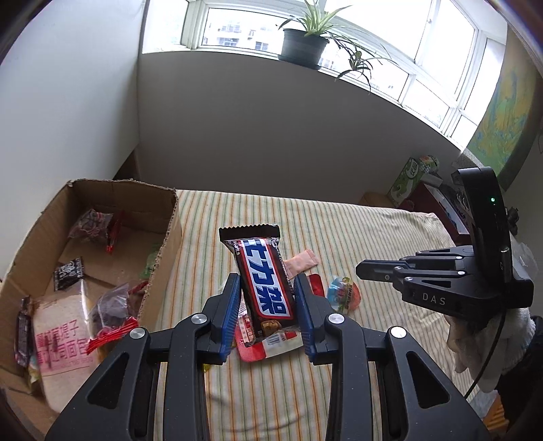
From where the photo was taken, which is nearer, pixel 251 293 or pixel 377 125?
pixel 251 293

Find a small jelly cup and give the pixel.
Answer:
(343, 293)

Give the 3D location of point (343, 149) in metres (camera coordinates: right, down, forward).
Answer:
(0.290, -0.287, 0.722)

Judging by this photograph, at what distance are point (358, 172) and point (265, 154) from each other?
406 mm

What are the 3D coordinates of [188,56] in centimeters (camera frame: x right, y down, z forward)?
(-22.5, -48.1, 41.6)

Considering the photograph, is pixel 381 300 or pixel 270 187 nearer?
pixel 381 300

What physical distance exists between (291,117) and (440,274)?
24.98 inches

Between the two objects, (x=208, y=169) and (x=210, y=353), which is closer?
(x=210, y=353)

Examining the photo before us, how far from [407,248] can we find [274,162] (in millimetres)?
554

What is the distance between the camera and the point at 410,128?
2.148ft

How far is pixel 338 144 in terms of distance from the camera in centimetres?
70.5

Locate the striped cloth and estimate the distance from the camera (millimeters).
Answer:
(339, 234), 289 millimeters

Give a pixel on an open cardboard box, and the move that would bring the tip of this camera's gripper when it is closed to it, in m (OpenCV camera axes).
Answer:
(160, 268), offset (-0.081, -0.002, 0.011)

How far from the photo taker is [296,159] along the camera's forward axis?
736 mm

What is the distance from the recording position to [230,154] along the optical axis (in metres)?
0.689

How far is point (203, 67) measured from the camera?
452mm

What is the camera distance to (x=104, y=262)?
0.571ft

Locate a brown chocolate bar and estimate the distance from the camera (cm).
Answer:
(263,276), 11.7 cm

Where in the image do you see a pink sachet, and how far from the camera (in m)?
[302,263], 0.239 m

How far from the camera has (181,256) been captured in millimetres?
212

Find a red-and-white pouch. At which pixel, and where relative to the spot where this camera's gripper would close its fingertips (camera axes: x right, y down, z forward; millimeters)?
[268,346], offset (1, 70, 28)

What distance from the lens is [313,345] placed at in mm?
69

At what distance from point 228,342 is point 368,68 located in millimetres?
578
